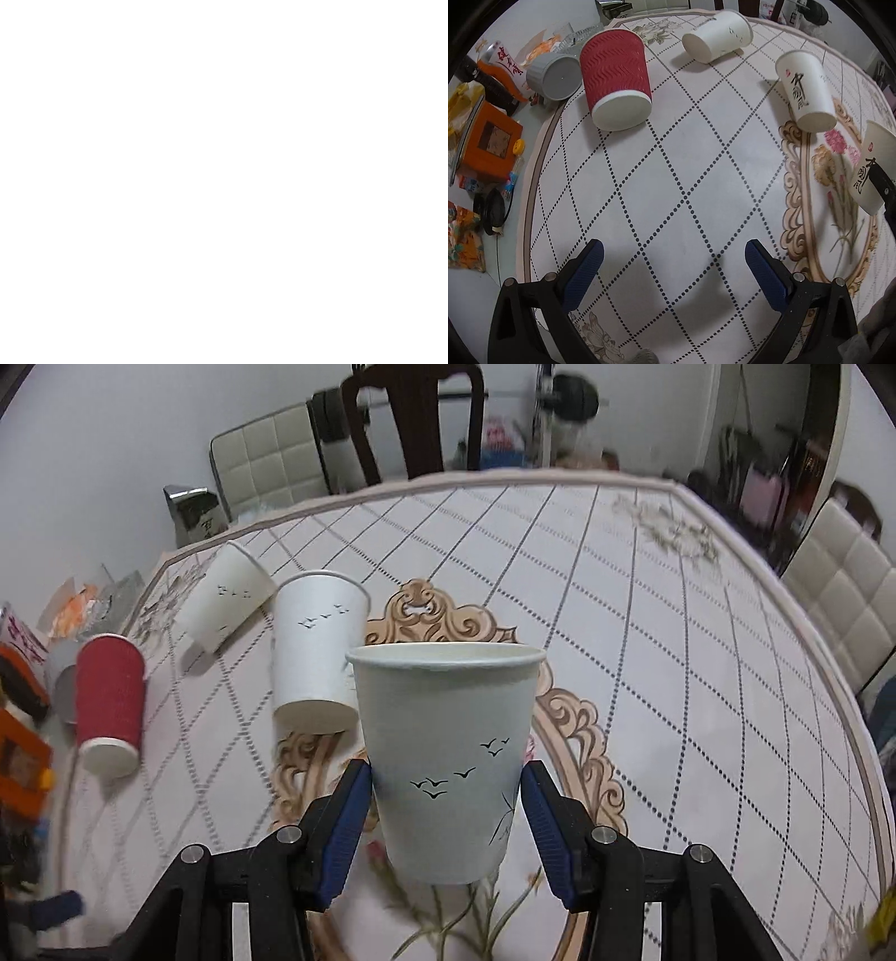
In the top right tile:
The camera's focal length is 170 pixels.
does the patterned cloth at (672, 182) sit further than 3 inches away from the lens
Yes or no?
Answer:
Yes.
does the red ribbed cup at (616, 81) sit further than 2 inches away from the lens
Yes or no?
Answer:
Yes.
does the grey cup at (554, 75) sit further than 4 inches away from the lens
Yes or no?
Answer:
Yes.
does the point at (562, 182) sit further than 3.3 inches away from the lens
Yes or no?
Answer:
Yes.
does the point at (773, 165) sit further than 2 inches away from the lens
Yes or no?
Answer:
Yes.
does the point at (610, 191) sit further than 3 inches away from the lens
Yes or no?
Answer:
Yes.
